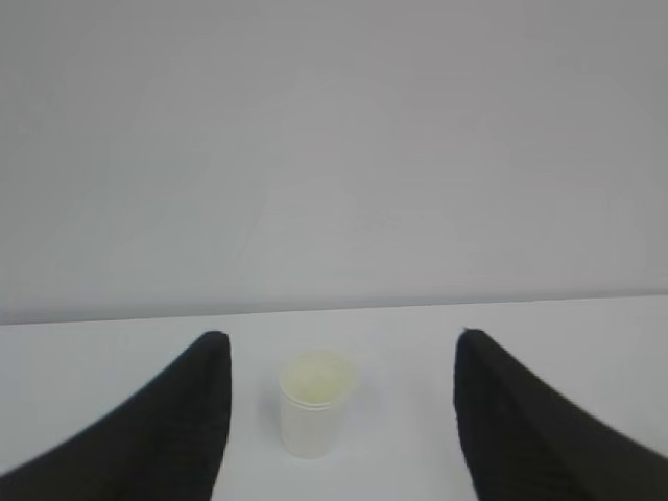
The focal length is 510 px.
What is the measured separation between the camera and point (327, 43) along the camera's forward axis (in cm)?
52.4

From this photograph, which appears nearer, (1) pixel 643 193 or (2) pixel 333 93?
(2) pixel 333 93

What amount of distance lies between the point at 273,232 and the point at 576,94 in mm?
389

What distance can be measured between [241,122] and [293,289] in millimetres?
247

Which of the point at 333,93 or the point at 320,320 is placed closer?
the point at 333,93

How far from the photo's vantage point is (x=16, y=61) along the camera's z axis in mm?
493

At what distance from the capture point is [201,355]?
0.103m

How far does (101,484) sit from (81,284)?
64.7 centimetres

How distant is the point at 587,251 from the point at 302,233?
0.412 meters

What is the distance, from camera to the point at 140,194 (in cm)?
58.5

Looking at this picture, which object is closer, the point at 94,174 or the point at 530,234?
the point at 94,174

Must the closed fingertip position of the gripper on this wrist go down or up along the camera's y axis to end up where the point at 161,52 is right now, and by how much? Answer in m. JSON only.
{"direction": "up", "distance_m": 0.209}

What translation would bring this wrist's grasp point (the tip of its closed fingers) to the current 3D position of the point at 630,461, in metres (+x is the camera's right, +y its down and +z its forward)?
(0.037, -0.002, -0.052)

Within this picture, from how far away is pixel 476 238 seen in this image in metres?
0.693

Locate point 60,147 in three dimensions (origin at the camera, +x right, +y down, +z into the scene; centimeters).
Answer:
(-28.7, -9.0, 54.3)

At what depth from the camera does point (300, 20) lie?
51.0cm

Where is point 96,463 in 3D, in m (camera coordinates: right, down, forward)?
(-0.032, 0.031, 0.069)

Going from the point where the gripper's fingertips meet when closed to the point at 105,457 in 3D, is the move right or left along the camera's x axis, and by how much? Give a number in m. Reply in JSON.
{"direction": "left", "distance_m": 0.033}

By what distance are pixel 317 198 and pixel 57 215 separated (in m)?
0.295

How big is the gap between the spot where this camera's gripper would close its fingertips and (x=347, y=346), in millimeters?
534

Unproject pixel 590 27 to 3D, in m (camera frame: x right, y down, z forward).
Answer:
(0.272, -0.219, 0.551)

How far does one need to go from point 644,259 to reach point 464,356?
78.5 cm

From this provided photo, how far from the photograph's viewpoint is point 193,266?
655 millimetres

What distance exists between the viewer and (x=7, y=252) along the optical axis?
601mm

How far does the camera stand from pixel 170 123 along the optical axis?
54.6cm
